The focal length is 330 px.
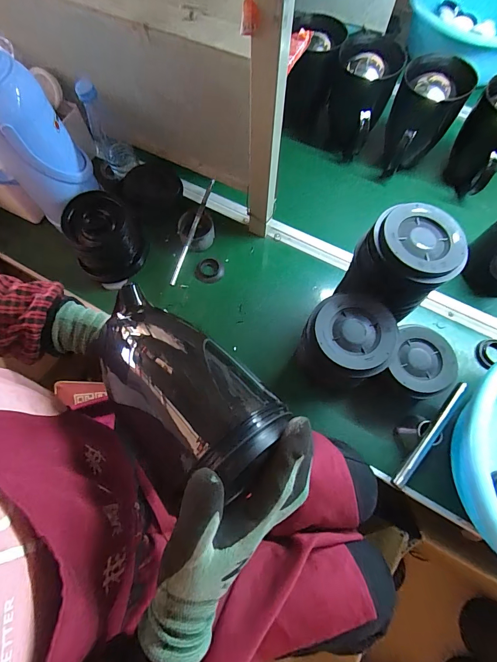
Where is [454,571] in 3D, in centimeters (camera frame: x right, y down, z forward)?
(46.0, 53.8, 77.3)

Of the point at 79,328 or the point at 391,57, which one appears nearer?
the point at 79,328

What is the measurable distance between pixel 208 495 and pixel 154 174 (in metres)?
0.670

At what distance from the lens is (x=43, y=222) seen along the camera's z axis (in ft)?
2.324

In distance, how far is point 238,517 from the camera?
0.818 feet

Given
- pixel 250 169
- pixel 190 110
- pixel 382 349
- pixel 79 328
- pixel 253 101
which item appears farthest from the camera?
pixel 250 169

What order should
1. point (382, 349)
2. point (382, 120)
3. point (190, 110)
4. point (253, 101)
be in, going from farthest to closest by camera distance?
point (382, 120) > point (190, 110) > point (253, 101) > point (382, 349)

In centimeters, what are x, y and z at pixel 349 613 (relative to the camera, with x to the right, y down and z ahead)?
(12.2, 34.6, 41.9)

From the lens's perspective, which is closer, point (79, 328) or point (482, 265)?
point (79, 328)

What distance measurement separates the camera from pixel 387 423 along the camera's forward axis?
0.586 m

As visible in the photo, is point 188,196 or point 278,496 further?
point 188,196

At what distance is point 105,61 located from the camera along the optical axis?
0.504 meters

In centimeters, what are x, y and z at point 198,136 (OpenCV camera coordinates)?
(-9.2, -35.9, 59.8)

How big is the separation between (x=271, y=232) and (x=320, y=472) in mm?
474

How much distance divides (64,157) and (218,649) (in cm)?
75.6

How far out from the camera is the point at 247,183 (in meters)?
0.644

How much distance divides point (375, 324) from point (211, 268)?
35.9 centimetres

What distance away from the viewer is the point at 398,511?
726mm

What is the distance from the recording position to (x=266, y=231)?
703 millimetres

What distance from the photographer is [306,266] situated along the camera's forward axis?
68.7 cm

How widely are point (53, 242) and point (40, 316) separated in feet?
1.613

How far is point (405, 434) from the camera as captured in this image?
57.1 cm

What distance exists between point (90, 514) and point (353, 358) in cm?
34.4
